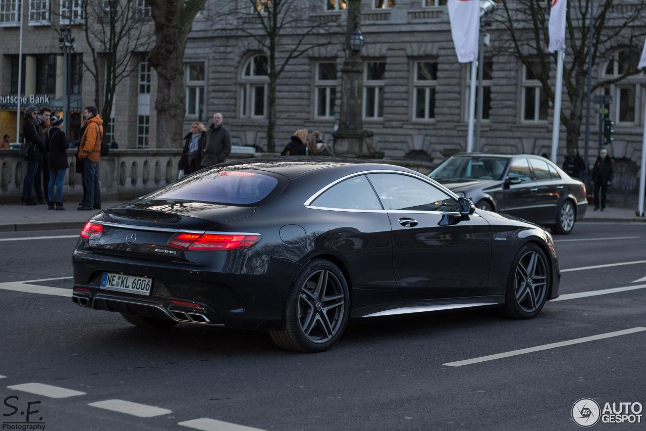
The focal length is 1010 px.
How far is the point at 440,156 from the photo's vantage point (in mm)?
44688

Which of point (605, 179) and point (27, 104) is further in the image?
point (27, 104)

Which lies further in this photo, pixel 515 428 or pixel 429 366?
pixel 429 366

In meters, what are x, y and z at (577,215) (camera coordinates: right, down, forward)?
(5.20, 0.00, 20.59)

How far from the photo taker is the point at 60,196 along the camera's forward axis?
757 inches

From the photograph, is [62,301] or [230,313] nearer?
[230,313]

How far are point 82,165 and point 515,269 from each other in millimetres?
12414

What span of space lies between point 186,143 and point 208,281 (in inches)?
566

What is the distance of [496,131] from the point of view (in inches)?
1724

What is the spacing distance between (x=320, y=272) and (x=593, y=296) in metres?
4.68

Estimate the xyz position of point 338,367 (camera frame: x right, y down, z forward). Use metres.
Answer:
(0.11, 1.02, 6.83)

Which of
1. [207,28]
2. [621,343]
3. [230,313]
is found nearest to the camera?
[230,313]

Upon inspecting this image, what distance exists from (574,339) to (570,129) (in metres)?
28.8

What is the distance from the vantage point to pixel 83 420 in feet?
17.2

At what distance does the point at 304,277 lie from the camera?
23.1 feet

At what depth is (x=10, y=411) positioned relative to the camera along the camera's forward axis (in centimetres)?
537

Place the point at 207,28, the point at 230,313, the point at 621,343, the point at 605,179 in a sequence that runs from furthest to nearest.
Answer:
1. the point at 207,28
2. the point at 605,179
3. the point at 621,343
4. the point at 230,313

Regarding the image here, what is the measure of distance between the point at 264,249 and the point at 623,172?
120 ft

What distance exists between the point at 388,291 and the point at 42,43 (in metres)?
55.7

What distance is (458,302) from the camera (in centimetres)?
850

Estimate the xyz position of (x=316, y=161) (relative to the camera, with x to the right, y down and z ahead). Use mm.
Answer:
(-51, -434, 8117)

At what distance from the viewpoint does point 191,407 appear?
559cm

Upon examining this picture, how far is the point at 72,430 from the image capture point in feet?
16.6
